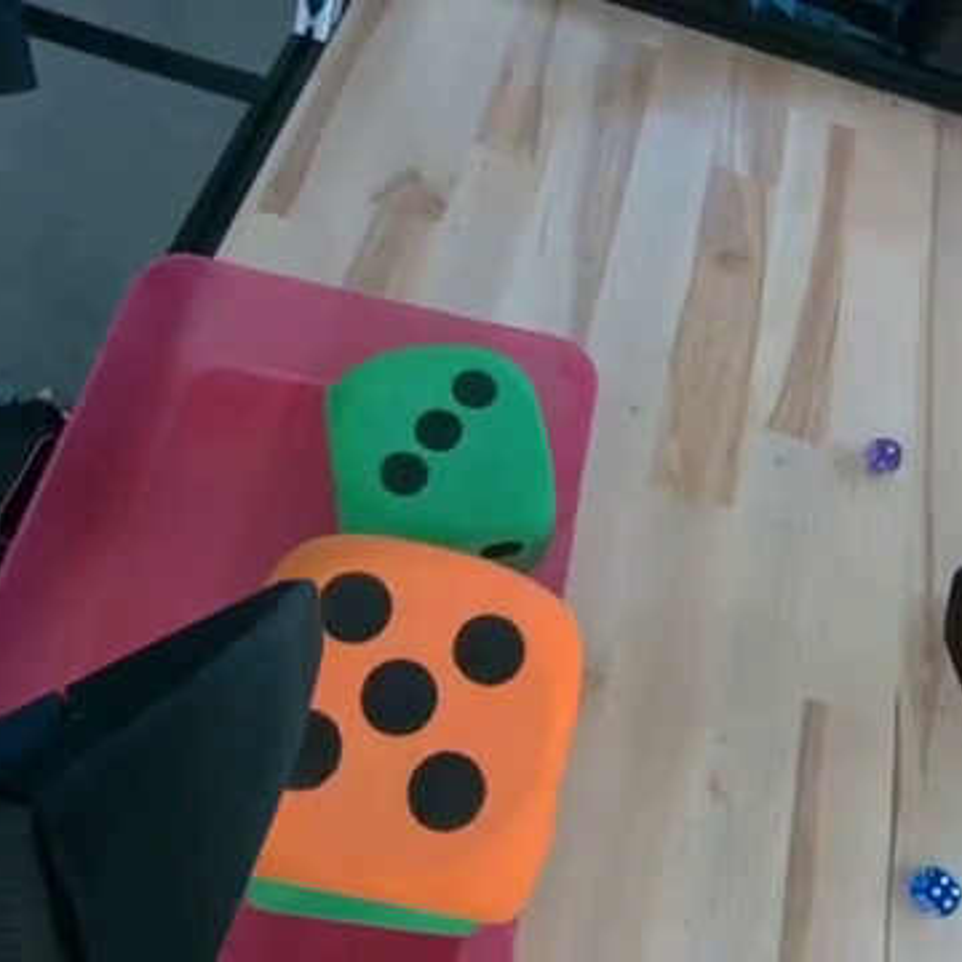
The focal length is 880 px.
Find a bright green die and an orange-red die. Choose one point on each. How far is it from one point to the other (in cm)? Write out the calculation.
Bright green die: at (436, 458), depth ≈ 30.8 cm
Orange-red die: at (402, 722), depth ≈ 19.4 cm
Offset in the image plane ≈ 6.2 cm
Depth offset = 30.8 - 19.4 = 11.4 cm
Distance = √(offset in the image plane² + depth offset²) = √(6.2² + 11.4²) = 13.0 cm
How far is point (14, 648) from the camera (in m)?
0.29
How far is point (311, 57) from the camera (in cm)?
48.6
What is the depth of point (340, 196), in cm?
45.1
